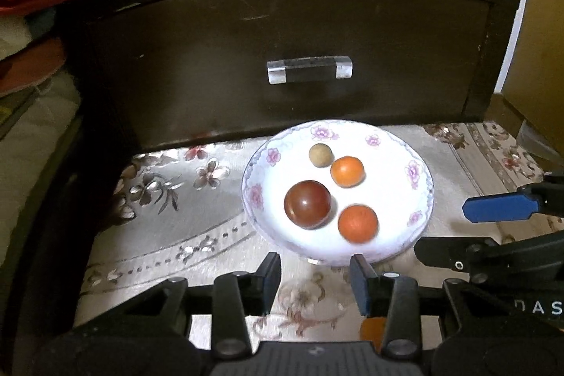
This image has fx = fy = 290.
Query: Should I tell someone to clear more table space for the metal handle than for the white floral-rimmed plate near x=396, y=188?
[1] no
[2] yes
Result: 1
Query: If both were moved onto an empty tray, which would take up more of its surface, the metal handle or the white floral-rimmed plate near x=396, y=188?
[1] the metal handle
[2] the white floral-rimmed plate
Result: 2
Query: Hit the white floral-rimmed plate near x=396, y=188 sideways toward the nearest side edge of the frame. Which way is that, right or left?
[1] right
[2] left
Result: 1
